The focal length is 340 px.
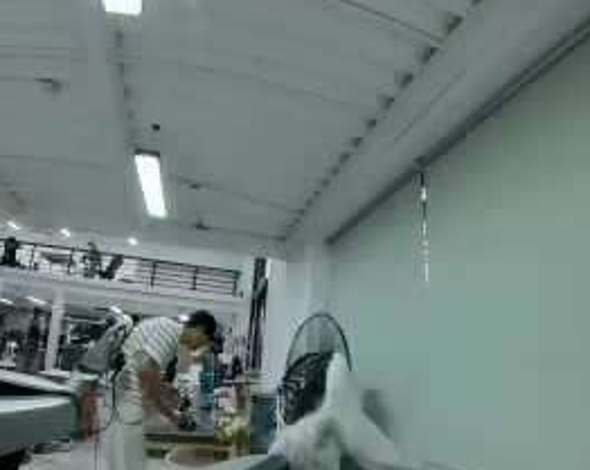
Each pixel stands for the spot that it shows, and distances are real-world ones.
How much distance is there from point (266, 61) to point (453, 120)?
1.191m

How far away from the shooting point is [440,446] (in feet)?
5.243

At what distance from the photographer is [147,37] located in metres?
1.901

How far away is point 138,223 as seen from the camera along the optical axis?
4.484m

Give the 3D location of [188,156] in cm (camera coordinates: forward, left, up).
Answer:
(309.7, 97.2, 72.9)

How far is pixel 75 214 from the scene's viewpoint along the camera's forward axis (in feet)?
14.321

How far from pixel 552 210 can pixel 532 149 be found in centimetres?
34.6

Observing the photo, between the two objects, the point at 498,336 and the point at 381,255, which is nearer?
the point at 498,336

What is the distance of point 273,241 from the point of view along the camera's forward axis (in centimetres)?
465.6

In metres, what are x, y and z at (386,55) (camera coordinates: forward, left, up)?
(1.932, -0.522, 1.089)

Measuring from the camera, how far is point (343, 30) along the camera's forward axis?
181.4cm

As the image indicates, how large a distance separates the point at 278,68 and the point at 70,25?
1301 mm

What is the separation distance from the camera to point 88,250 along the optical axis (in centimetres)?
473.6

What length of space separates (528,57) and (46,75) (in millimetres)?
2986

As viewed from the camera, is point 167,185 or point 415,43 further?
point 167,185

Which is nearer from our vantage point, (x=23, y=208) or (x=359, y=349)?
(x=359, y=349)

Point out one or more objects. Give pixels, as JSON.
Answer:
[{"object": "small white crumpled tea bag", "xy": [316, 441]}]

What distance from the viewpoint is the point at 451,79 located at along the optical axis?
1.710m
